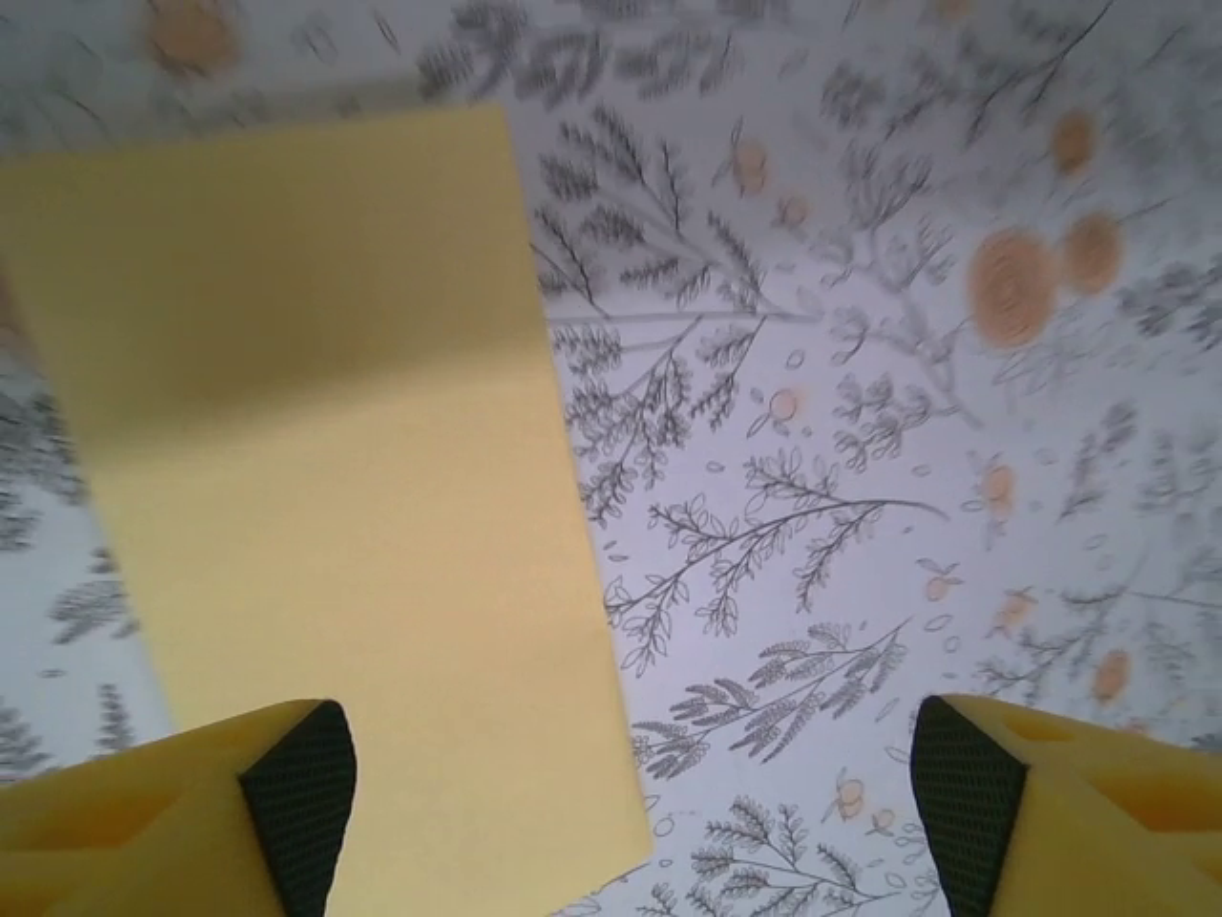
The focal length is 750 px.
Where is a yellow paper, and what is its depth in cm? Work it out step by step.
Position in the image: (344, 554)
Edges: (121, 571), (574, 479)
Size in pixels = √((574 - 121)² + (571 - 479)²) = 462 px
Actual size ≈ 10.4 cm
Distance from the camera = focal length · actual size / size in pixels = 750 · 10.4 / 462 = 16.9 cm
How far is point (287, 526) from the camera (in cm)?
17.0
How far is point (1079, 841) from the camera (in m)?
0.06
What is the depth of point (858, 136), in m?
0.22
